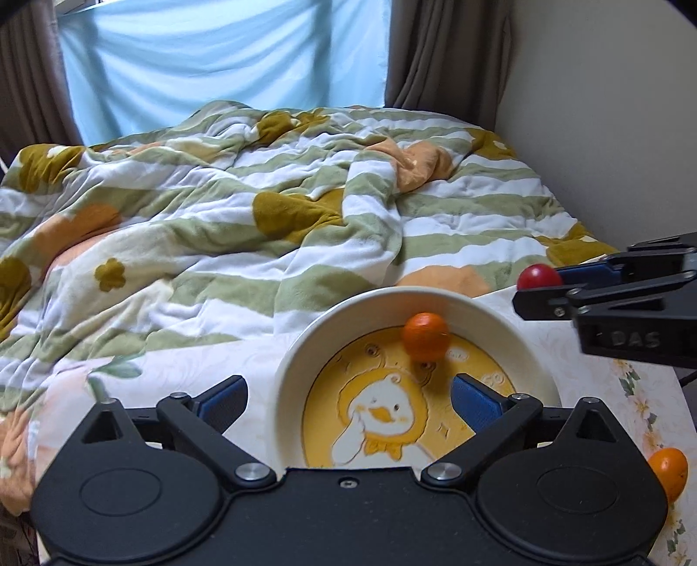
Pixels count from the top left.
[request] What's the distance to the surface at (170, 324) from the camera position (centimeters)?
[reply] approximately 44.8 cm
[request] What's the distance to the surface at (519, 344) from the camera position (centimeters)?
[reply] approximately 21.4 cm
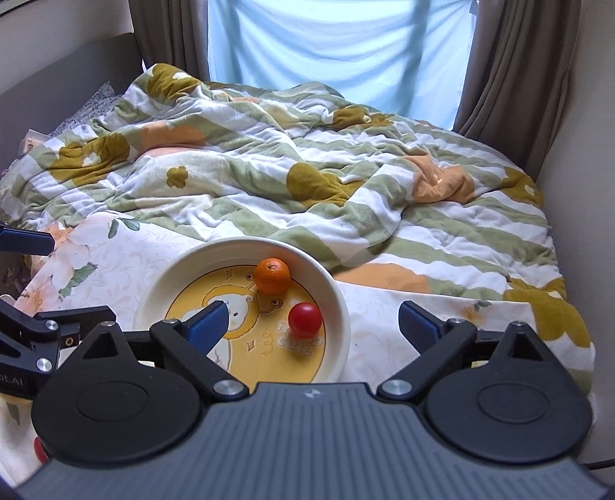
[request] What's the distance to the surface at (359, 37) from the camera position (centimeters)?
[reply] approximately 105.1 cm
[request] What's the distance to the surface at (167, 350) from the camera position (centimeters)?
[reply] approximately 7.1 cm
